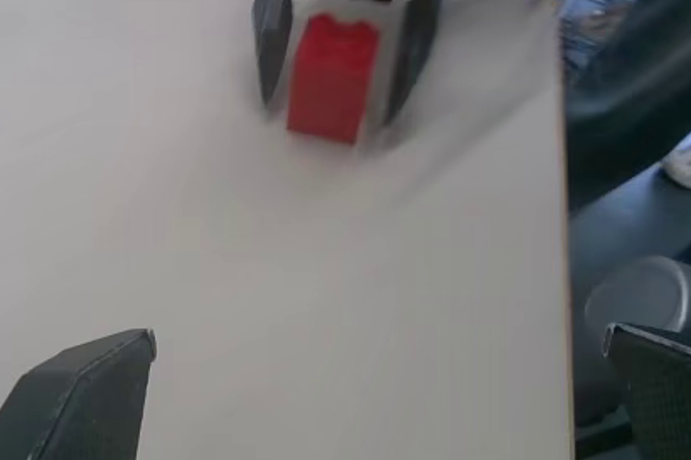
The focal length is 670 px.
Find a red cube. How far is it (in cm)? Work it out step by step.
Position in the image: (336, 53)
Edge pixels: (319, 136), (342, 23)
Apparent span = sqrt((342 - 319)**2 + (136 - 23)**2) = 115 px
Actual span ~ 4.8 cm
Distance = focal length * actual span / apparent span = 670 * 4.8 / 115 = 28.0 cm
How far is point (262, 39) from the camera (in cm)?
29.0
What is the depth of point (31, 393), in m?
0.073
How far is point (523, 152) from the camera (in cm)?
30.4
